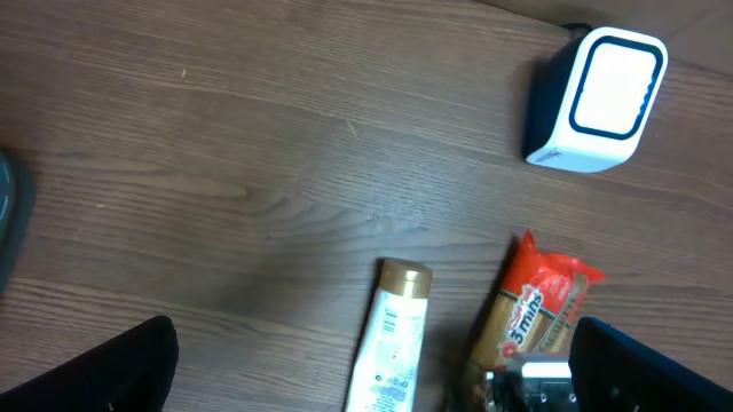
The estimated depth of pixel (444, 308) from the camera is 39 centimetres.
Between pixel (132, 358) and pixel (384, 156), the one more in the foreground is pixel (132, 358).
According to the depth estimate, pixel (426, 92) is 40 centimetres from the camera.
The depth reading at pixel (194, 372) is 35 centimetres.
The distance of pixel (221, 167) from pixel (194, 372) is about 20 centimetres.
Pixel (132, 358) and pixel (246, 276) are 29 centimetres apart.
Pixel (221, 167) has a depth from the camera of 37 centimetres.
